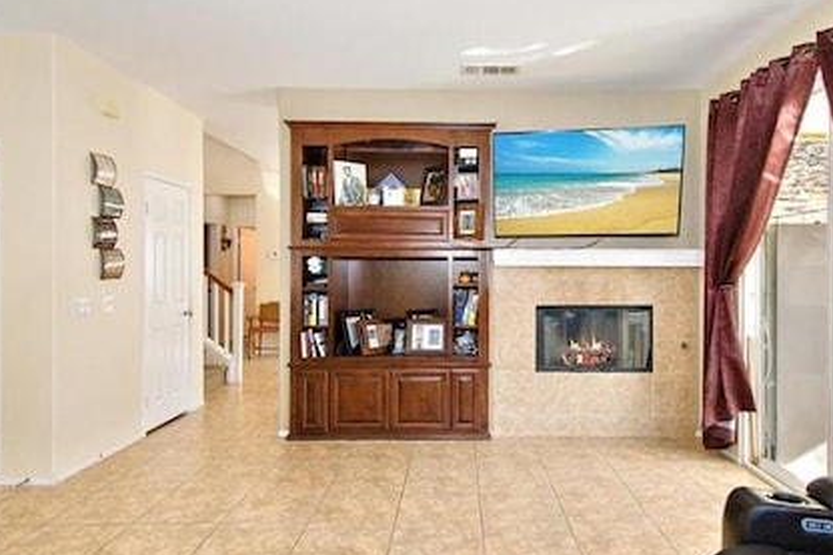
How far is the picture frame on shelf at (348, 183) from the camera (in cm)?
531.2
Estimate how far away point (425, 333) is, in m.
5.359
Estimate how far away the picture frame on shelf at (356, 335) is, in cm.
537.5
